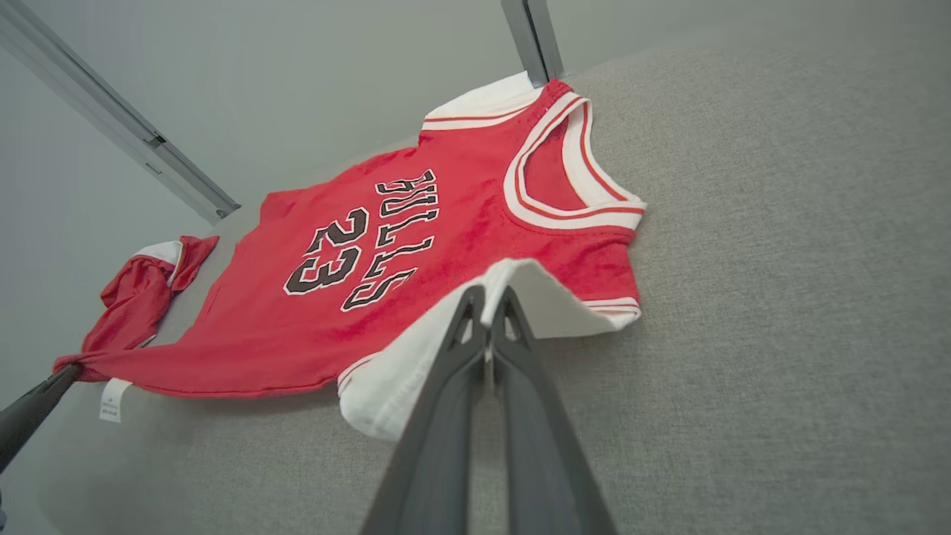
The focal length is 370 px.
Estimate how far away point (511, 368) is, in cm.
7.7
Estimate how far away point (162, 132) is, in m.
0.969
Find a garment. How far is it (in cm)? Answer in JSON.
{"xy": [490, 206], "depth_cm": 28.7}
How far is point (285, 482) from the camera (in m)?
0.235
